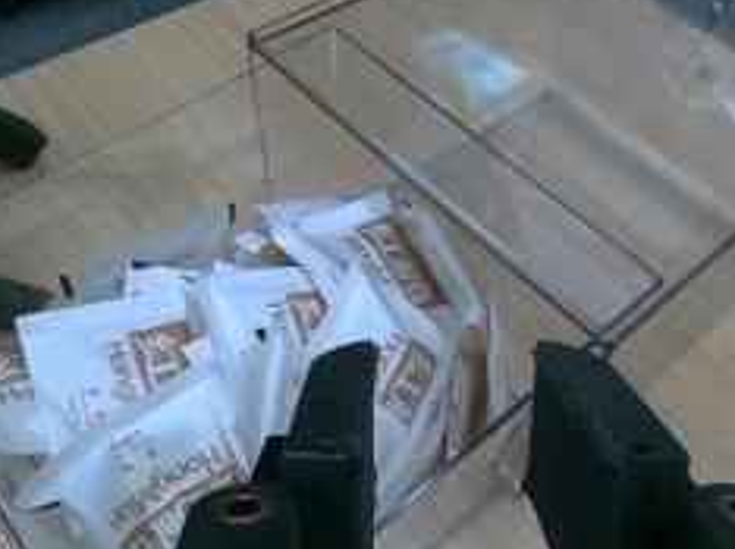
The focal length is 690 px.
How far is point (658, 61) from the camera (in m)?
0.323
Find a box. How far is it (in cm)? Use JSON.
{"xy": [595, 117], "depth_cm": 37.4}
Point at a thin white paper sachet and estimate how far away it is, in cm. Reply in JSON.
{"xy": [105, 352], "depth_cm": 20.8}
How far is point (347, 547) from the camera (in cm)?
7.7
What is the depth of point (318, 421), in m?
0.081
